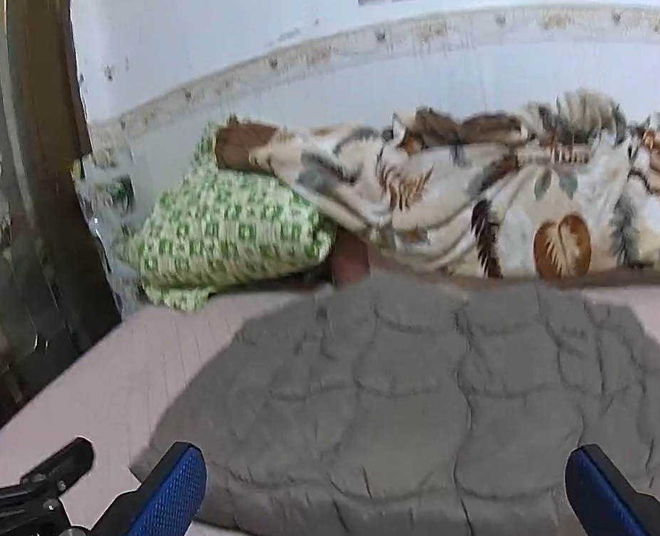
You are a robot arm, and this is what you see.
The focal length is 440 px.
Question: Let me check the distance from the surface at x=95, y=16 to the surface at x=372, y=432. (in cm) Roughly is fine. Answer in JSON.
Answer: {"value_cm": 163}

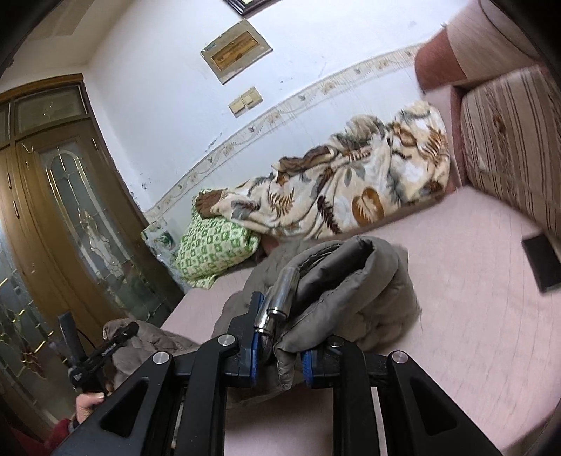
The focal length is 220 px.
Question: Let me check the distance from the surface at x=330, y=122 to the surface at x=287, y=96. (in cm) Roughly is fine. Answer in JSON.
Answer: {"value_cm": 24}

